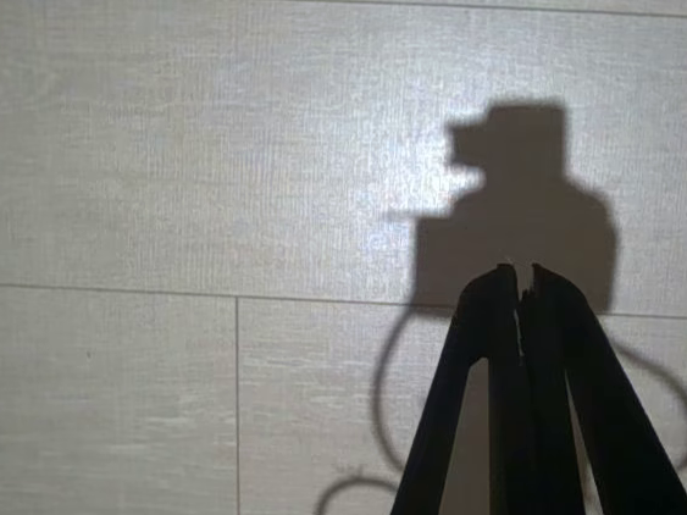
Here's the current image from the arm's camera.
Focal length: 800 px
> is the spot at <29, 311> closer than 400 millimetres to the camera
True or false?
False
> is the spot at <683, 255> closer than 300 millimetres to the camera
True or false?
False
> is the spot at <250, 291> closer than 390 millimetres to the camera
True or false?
False
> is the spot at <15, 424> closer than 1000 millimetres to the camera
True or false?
True
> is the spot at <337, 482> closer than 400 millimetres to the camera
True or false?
False
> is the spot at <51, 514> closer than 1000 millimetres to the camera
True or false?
True
